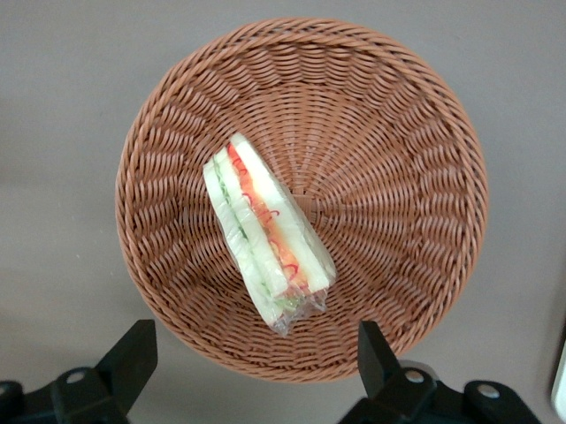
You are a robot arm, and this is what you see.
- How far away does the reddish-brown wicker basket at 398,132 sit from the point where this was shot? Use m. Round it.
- Approx. 0.30 metres
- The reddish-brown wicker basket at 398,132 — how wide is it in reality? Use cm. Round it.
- Approx. 29 centimetres
